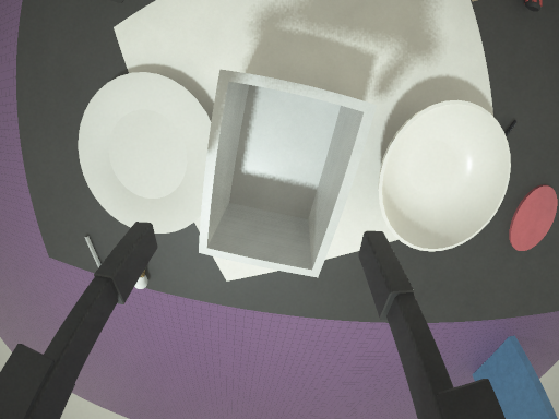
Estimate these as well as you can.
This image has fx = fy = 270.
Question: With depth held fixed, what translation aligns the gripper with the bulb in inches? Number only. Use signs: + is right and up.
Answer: [-6.6, -6.3]

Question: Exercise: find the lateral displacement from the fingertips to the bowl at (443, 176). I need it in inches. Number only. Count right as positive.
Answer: 6.8

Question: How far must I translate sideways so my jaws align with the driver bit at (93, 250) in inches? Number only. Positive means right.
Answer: -9.7

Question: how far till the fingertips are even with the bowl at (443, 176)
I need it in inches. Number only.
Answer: 5.1

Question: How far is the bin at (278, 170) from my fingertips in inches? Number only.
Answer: 5.4

